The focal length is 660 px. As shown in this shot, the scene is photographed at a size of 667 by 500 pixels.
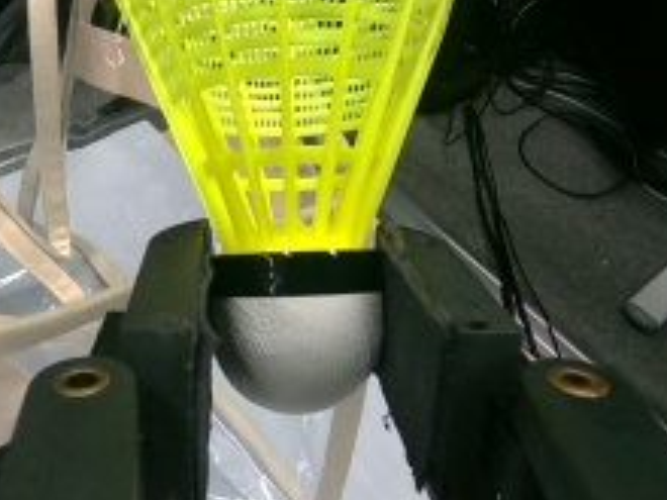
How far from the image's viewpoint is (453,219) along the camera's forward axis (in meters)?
1.43

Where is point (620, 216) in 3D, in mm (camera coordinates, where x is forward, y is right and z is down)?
(1547, 620, -75)

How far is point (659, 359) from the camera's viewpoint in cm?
131.0

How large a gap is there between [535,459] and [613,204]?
1.62m

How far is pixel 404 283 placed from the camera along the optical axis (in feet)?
0.29

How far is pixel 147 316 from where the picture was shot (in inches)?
2.94

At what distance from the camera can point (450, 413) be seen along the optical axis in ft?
0.26

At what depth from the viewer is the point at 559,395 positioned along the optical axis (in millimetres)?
72

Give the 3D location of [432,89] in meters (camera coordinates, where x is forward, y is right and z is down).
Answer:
(1.605, 0.227, -0.382)

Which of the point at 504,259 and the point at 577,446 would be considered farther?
the point at 504,259

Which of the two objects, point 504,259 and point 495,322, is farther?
point 504,259

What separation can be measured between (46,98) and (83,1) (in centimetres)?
4.4

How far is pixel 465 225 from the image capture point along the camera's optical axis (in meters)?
1.42

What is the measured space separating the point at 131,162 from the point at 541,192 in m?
1.25

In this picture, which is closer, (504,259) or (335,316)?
(335,316)

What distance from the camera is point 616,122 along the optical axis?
5.659 ft

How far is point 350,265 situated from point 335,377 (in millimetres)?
16

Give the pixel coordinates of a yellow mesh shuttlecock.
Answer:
(286, 59)
